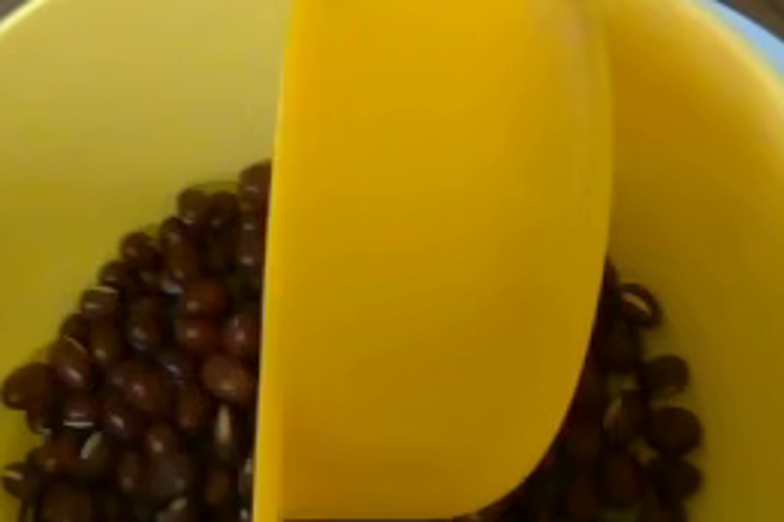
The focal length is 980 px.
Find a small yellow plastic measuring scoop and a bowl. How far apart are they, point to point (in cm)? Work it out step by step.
Small yellow plastic measuring scoop: pixel (441, 188), depth ≈ 9.3 cm
Bowl: pixel (107, 107), depth ≈ 13.7 cm
Gap across the image ≈ 4.5 cm
Depth gap = 13.7 - 9.3 = 4.4 cm
Straight-line distance = √(gap across the image² + depth gap²) = √(4.5² + 4.4²) = 6.3 cm
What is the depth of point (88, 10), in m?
0.127
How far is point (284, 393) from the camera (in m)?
0.095
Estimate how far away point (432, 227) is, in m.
0.093
